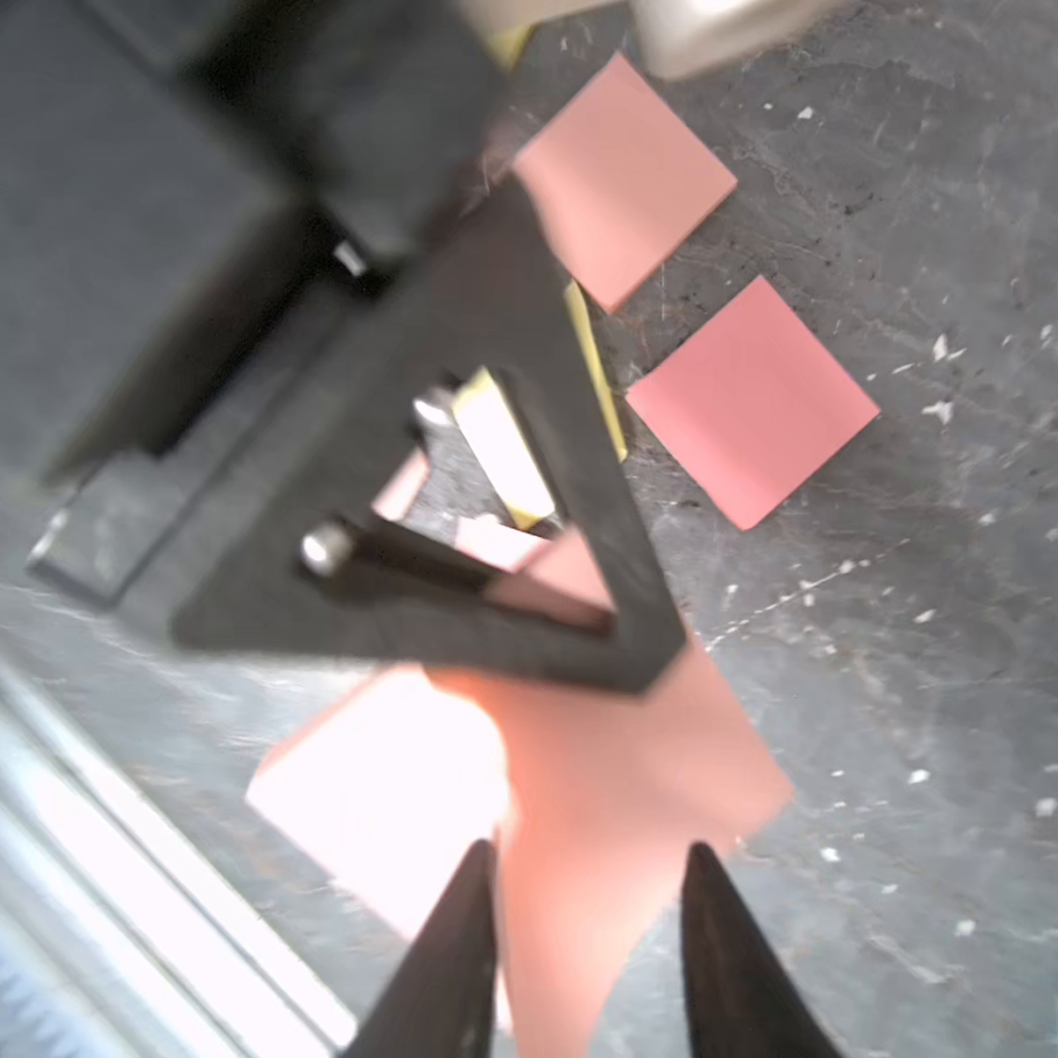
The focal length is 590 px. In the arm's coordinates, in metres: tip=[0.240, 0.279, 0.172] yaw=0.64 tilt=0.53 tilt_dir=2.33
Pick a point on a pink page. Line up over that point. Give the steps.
Pink page: pixel (748, 402)
Where the gripper would land: (609, 814)
Offset right in the picture ≈ 0.051 m
Offset up in the picture ≈ 0.113 m
Picture right, in the arm's axes = (cos(yaw), sin(yaw)) = (cos(0.64), sin(0.64)) = (0.802, 0.597)
Picture up, in the arm's axes = (-sin(yaw), cos(yaw)) = (-0.597, 0.802)
Move = offset right × picture right + offset up × picture up = 0.051 × (0.802, 0.597) + 0.113 × (-0.597, 0.802) = (-0.027, 0.121) m
New position = tip + move = (0.240, 0.279) + (-0.027, 0.121) = (0.213, 0.400) m
Length of the move = √((-0.027)² + 0.121²) = 0.124 m
Lined up before the move (within 0.02 m)? 0.124 ≥ 0.02, so no
